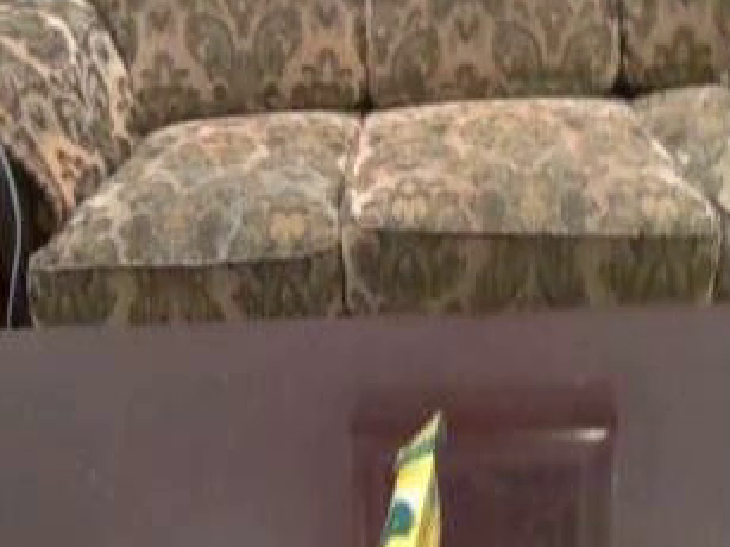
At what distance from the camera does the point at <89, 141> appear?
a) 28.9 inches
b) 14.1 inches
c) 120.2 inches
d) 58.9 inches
d
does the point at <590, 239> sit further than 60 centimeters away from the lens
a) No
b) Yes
b
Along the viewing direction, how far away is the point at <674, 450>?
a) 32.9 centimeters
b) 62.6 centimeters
b
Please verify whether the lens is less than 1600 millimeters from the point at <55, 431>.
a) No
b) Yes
b
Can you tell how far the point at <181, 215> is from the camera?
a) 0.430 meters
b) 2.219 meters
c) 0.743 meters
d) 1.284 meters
d
